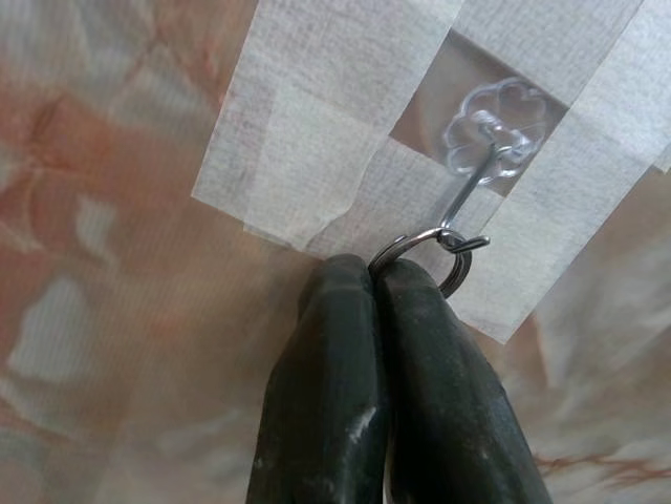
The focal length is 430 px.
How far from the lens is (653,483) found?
209 millimetres

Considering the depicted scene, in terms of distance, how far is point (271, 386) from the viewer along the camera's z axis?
0.225 ft

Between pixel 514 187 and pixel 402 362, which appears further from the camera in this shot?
pixel 514 187

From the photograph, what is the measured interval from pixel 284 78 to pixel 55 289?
0.233 ft

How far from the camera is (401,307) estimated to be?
9.0cm

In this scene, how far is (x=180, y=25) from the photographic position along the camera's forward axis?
0.074 meters

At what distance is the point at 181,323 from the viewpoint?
107 mm

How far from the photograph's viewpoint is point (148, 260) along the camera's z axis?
9.6 cm

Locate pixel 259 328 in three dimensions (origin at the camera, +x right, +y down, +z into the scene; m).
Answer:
(-0.020, 0.022, 0.111)

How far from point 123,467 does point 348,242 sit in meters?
0.108

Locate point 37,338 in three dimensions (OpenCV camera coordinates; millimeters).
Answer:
(-73, 23, 103)

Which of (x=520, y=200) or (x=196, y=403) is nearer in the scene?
(x=520, y=200)

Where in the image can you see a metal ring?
[419, 247]

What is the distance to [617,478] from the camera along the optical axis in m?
0.199

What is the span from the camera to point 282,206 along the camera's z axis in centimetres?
9.5

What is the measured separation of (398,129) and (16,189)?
0.079 metres

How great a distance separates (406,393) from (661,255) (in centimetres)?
10.3

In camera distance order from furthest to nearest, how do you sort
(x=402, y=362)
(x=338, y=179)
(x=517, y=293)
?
(x=517, y=293) > (x=338, y=179) > (x=402, y=362)
